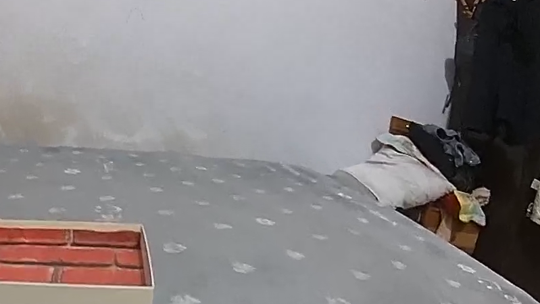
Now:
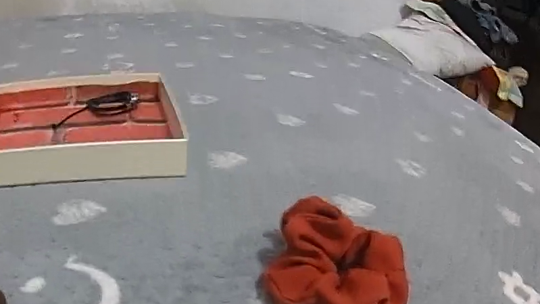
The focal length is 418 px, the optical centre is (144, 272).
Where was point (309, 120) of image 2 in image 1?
[259, 267]
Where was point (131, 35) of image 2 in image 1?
[122, 176]
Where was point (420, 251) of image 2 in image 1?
out of view
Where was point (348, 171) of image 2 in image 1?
out of view
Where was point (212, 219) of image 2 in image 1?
out of view
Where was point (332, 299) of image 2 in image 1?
out of view
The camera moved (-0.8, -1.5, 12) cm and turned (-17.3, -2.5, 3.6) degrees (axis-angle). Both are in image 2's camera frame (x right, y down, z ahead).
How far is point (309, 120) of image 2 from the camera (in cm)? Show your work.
In image 1: (259, 267)
Lens distortion: too large to triangulate
Depth ≈ 46.8 cm
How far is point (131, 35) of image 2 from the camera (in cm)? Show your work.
In image 1: (122, 176)
Lens distortion: too large to triangulate
Depth ≈ 92.7 cm
